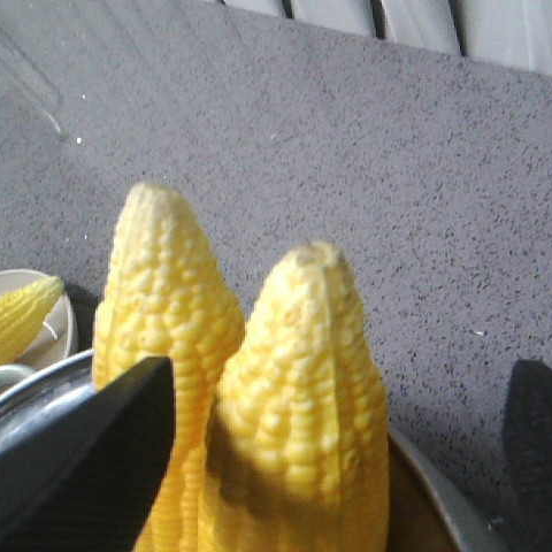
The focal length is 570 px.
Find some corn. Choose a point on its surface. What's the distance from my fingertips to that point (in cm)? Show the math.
Where the fingertips would meet: at (346, 399), depth ≈ 12.0 cm
Corn: at (297, 470), depth ≈ 11.1 cm
Ahead = object depth − fingertip depth = 11.1 − 12.0 = -0.9 cm
Right of the fingertips ≈ -1.0 cm
Down from the fingertips ≈ 1.2 cm
Straight-line distance = √(ahead² + right² + down²) = √((-0.9)² + (-1.0)² + 1.2²) = 1.8 cm
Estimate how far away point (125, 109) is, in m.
0.597
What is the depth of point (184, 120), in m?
0.547
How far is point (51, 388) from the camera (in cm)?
21.7
